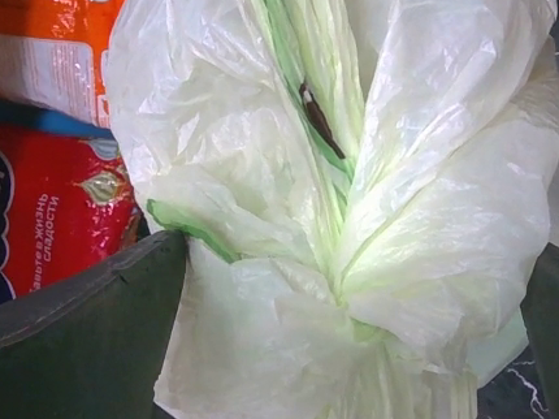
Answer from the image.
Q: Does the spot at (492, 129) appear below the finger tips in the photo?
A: No.
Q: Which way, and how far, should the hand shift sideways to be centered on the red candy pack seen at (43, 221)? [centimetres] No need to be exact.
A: My estimate is 18 centimetres to the left.
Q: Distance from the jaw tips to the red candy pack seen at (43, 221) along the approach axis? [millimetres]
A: That'd be 105 millimetres.
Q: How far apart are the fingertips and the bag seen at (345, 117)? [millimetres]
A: That's about 38 millimetres.
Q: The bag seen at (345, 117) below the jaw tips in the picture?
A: No.
